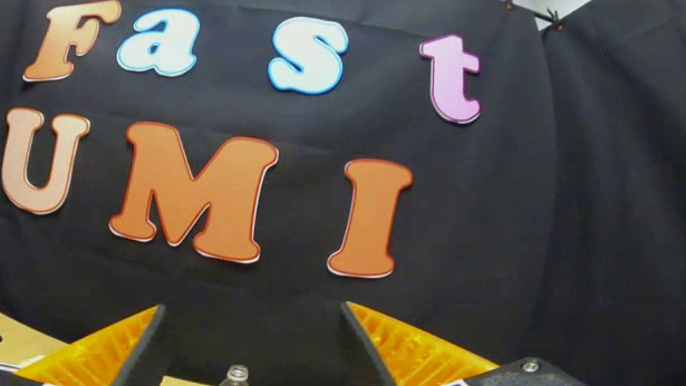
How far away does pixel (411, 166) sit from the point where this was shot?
Approximately 83.1 cm.
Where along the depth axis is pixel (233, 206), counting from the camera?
Roughly 75.1 cm.
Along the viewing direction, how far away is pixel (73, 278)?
Estimated at 65.6 cm.
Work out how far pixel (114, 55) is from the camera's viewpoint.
I'd estimate 71.4 cm.
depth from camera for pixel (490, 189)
The depth is 86.1 cm.
